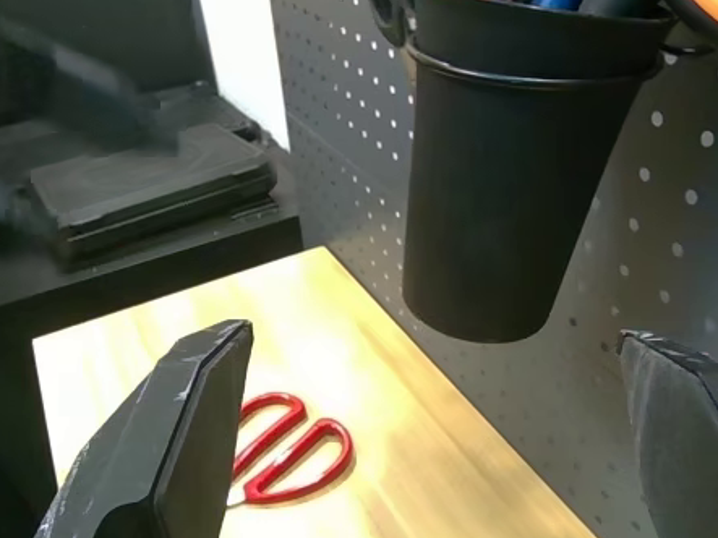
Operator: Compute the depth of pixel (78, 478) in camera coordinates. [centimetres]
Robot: 8.0 cm.
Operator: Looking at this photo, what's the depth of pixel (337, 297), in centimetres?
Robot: I'd say 62.0 cm.
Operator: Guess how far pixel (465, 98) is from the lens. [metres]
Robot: Depth: 0.201 m.
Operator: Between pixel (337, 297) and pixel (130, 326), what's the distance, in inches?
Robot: I'd say 7.6 in.
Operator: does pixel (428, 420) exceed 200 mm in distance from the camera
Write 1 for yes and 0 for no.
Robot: 1
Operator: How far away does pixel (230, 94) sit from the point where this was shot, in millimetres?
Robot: Estimated at 1390 mm.
